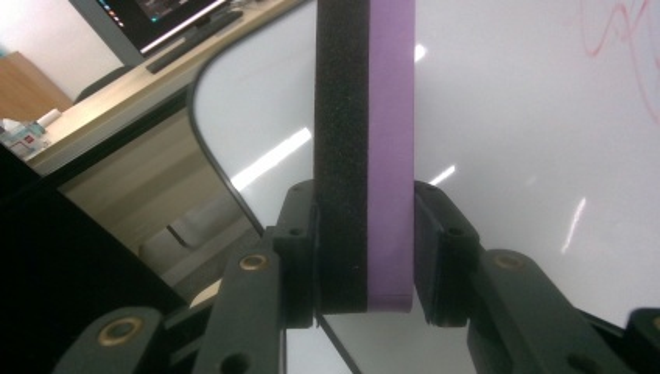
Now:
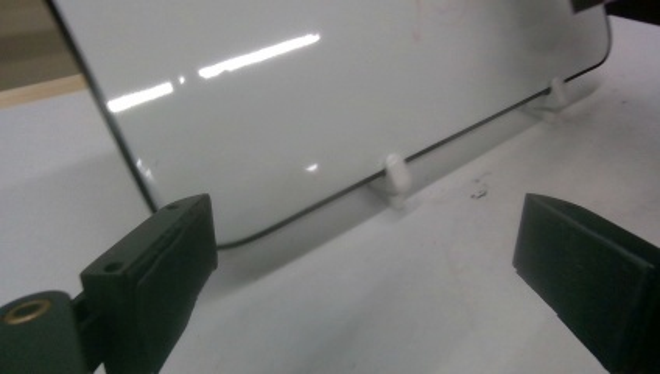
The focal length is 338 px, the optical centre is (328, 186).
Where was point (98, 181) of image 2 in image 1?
out of view
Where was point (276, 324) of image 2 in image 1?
out of view
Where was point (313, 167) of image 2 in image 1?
out of view
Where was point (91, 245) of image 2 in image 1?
out of view
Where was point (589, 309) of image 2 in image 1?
on the gripper
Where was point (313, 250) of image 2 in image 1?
out of view
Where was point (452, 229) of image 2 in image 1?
out of view
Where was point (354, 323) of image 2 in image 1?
out of view
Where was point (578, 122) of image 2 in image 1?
out of view
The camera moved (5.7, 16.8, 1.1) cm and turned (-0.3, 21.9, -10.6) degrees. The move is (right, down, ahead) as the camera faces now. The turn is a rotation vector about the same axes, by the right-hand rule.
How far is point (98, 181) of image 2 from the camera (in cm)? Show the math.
In image 1: out of view, so can't triangulate
Depth: about 22.6 cm
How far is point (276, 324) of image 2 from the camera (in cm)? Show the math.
In image 1: out of view, so can't triangulate
Depth: about 15.8 cm
